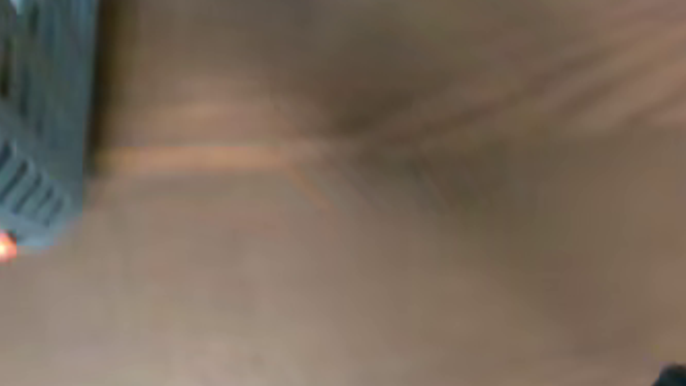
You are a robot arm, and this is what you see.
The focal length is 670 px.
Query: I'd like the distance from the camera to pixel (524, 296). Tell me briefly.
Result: Close to 37.5 cm.
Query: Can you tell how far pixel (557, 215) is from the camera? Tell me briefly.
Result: Estimated at 38.8 cm.
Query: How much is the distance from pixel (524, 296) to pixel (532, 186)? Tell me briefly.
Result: roughly 6.2 cm
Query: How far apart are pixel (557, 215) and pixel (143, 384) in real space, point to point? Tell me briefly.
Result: Straight line: 24.5 cm.
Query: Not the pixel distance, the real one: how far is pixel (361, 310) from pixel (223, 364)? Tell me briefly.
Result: 8.0 cm
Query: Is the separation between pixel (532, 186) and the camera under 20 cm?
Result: No
